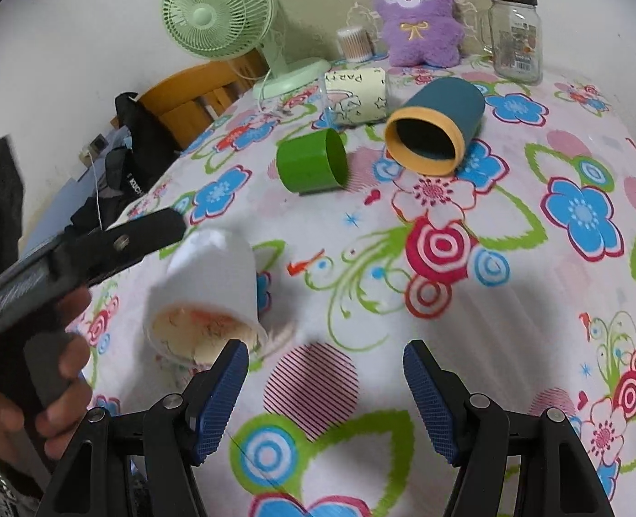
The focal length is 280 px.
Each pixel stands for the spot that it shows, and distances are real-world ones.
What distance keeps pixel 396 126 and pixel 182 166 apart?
36.8 cm

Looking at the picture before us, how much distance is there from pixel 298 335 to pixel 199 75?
2.625 ft

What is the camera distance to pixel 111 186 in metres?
0.886

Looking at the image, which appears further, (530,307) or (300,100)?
(300,100)

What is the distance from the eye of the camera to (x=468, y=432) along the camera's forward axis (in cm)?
6.2

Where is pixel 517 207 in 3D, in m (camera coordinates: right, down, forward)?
(0.146, -0.040, 0.167)

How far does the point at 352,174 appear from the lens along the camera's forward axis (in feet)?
0.812

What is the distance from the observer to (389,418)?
0.418ft

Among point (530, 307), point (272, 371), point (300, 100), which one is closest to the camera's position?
point (530, 307)

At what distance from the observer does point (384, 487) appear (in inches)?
4.16

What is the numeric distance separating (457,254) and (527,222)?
0.064 metres

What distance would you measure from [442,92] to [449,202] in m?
0.099

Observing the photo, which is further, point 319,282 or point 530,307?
point 319,282

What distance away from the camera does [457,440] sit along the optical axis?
0.198 ft

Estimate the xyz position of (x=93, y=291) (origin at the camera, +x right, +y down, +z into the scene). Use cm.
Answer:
(-34.0, 4.5, 32.5)

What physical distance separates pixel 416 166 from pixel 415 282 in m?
0.111

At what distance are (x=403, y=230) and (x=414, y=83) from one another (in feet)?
0.903

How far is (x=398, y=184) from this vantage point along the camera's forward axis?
220 millimetres

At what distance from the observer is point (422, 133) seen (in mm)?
230

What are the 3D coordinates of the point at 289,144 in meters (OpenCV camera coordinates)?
(-0.024, -0.096, 0.223)

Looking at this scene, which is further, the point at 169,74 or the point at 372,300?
the point at 169,74

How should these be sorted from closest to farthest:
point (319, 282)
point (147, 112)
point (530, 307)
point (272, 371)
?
point (530, 307)
point (272, 371)
point (319, 282)
point (147, 112)

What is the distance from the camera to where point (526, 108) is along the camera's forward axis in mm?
228
